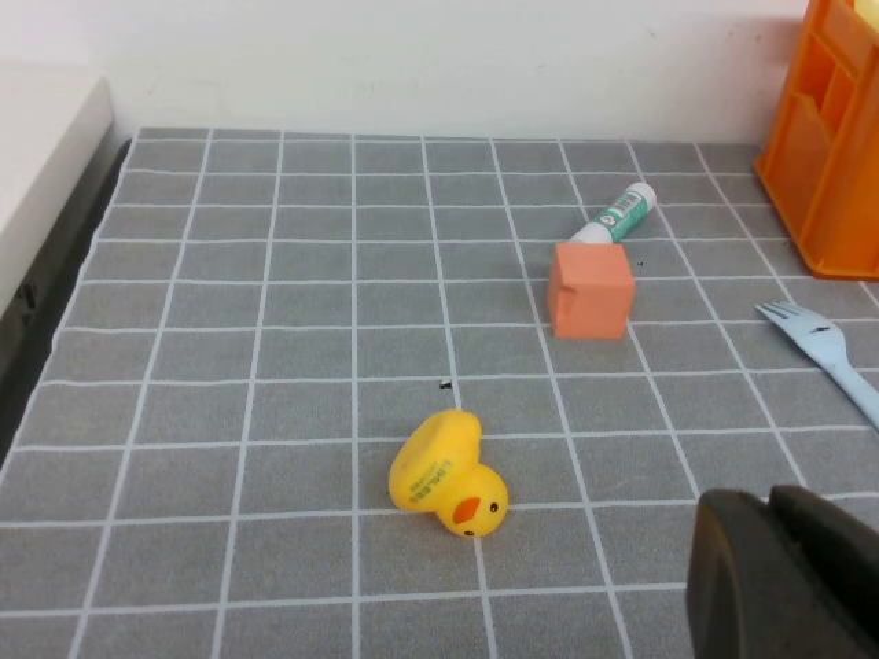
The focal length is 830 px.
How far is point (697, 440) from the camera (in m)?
0.390
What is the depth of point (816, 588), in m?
0.085
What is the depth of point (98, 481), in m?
0.356
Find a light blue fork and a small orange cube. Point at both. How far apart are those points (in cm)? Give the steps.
Light blue fork: at (811, 330), depth ≈ 44.8 cm
Small orange cube: at (591, 294), depth ≈ 42.4 cm
Difference across the image ≈ 12.3 cm
Depth difference = 44.8 - 42.4 = 2.4 cm
Total distance = √(difference across the image² + depth difference²) = √(12.3² + 2.4²) = 12.5 cm
